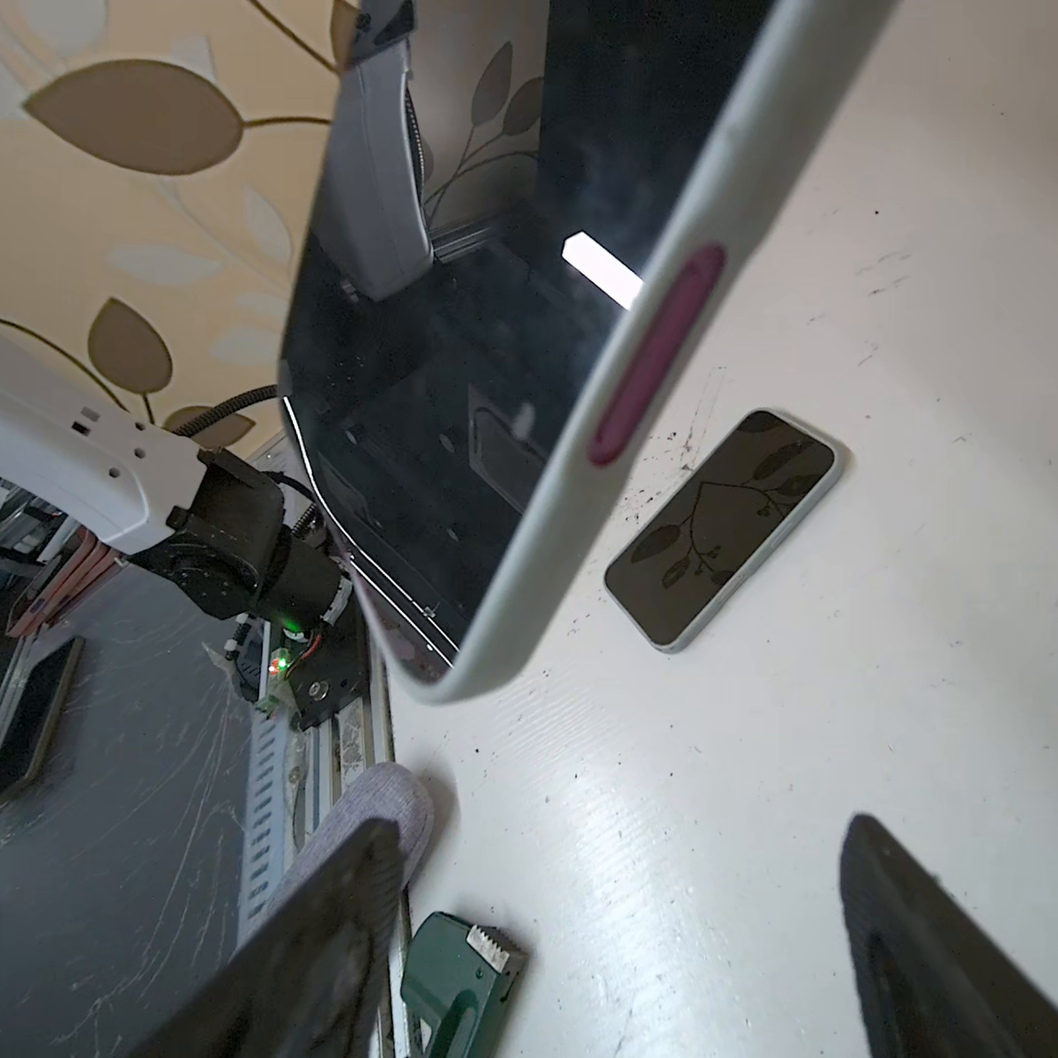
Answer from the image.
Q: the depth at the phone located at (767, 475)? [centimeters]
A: 35.5 centimeters
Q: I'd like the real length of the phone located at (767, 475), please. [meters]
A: 0.149 meters
